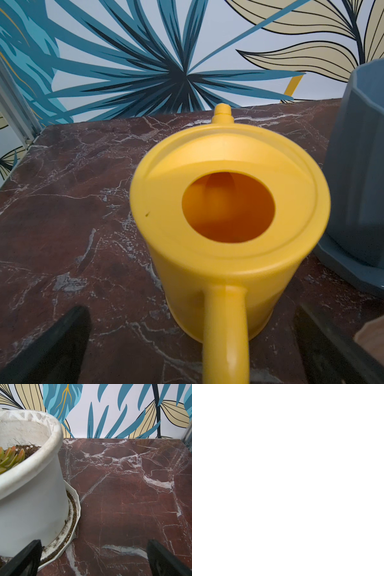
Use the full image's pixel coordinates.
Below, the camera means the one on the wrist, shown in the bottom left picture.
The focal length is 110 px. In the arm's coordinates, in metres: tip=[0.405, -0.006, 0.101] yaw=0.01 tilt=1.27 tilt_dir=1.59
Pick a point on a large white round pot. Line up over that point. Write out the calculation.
Large white round pot: at (6, 504)
Going straight down, the gripper lands at: (95, 568)
Error right in the picture ≈ -0.066 m
Error up in the picture ≈ 0.015 m
Picture right, in the arm's axes = (cos(yaw), sin(yaw)) = (cos(0.01), sin(0.01)) = (1.000, 0.010)
Picture up, in the arm's axes = (-sin(yaw), cos(yaw)) = (-0.010, 1.000)
Move = error right × picture right + error up × picture up = -0.066 × (1.000, 0.010) + 0.015 × (-0.010, 1.000) = (-0.066, 0.014) m
New position = tip + move = (0.405, -0.006) + (-0.066, 0.014) = (0.339, 0.008) m
Distance to move = √((-0.066)² + 0.014²) = 0.067 m
Lined up already (within 0.02 m)? 0.067 ≥ 0.02, so no
